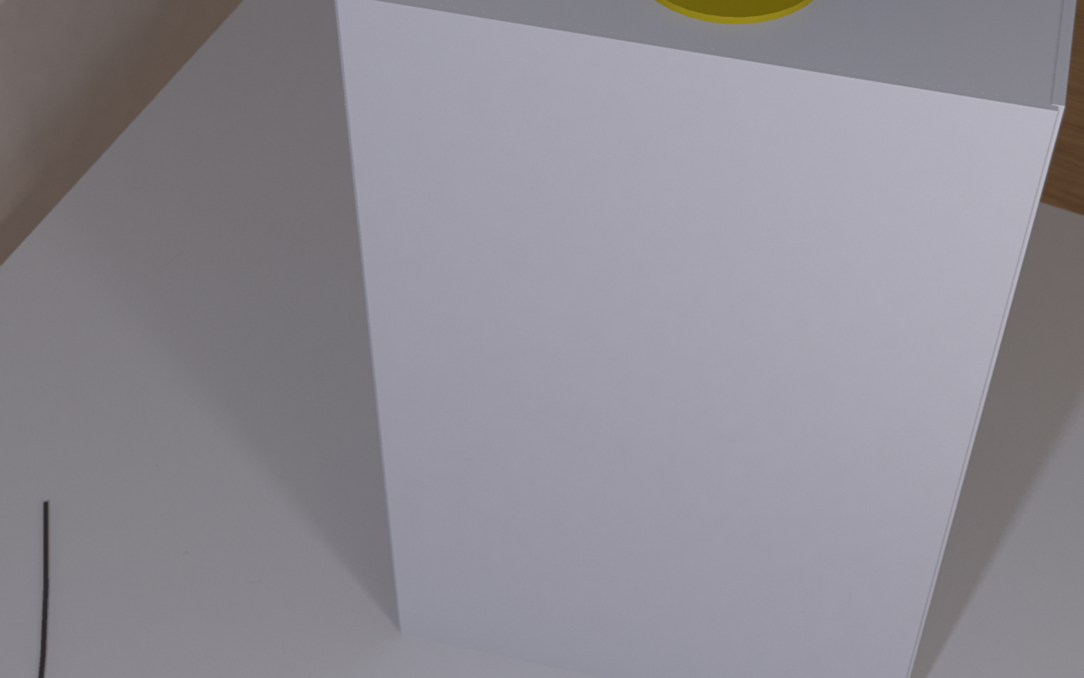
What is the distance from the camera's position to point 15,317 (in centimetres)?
148.8

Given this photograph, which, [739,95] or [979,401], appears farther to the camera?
[979,401]

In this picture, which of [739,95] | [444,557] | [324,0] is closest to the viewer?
[739,95]

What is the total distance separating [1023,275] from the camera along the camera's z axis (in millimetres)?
1517

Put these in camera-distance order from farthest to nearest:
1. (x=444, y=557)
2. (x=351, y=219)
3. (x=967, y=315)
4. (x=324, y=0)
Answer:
(x=324, y=0) > (x=351, y=219) > (x=444, y=557) > (x=967, y=315)

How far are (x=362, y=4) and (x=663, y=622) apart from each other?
48.6cm

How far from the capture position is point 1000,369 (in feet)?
4.770

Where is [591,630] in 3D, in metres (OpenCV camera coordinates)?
(0.032, 0.186, 1.241)

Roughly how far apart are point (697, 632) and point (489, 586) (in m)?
0.135

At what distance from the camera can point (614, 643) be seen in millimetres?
1245

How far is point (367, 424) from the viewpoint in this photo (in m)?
1.420

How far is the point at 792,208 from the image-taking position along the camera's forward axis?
0.922 meters

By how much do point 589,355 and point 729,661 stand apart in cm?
28.7

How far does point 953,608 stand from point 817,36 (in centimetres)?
56.6

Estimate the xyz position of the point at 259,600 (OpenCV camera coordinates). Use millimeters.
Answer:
(-192, 178, 1319)

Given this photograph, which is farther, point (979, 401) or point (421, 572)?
point (421, 572)

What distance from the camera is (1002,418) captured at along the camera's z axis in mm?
1423

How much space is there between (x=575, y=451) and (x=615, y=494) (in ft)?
0.135

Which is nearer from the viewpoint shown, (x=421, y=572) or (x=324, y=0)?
(x=421, y=572)

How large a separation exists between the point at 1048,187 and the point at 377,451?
144.2 cm

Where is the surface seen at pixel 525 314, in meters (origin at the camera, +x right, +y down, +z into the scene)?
(-0.009, -0.013, 1.027)

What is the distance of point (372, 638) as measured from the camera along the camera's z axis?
1.300 metres

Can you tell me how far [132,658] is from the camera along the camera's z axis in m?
1.289
